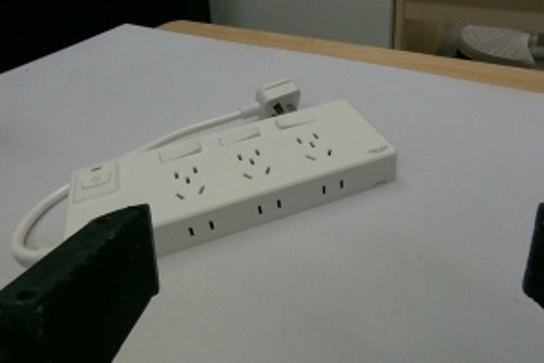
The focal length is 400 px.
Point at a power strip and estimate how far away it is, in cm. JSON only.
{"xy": [238, 179], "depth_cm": 25.5}
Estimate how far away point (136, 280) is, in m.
0.083
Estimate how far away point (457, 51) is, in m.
1.900
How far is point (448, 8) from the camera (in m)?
1.373
